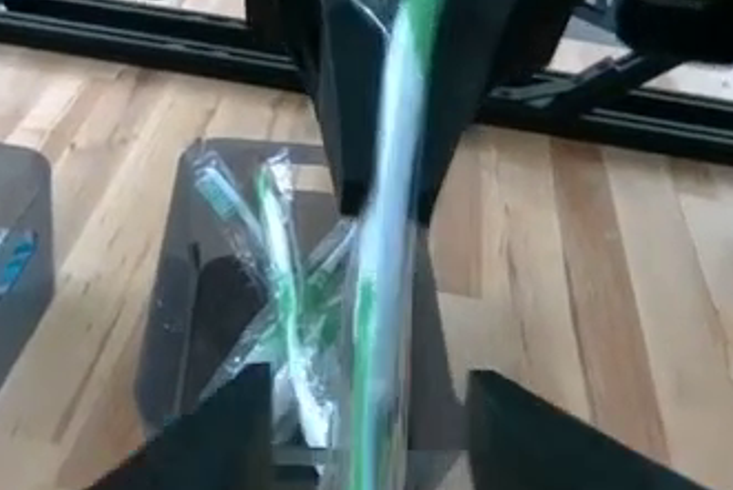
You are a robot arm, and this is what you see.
[INFO] in-plane offset from the gripper axis to the green toothbrush near (x=377, y=282): Right 1 mm / up 15 mm
[INFO] the green toothbrush near (x=377, y=282) forward offset from fingertips along the gripper's pointing direction: 17 mm
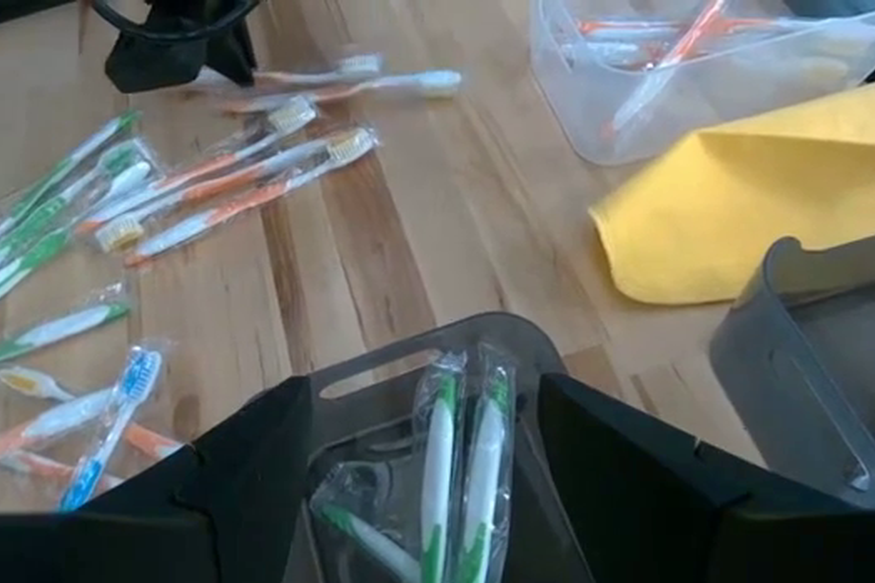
[INFO] the dark bin near (x=421, y=485) forward offset from fingertips along the gripper's pointing direction: 90 mm
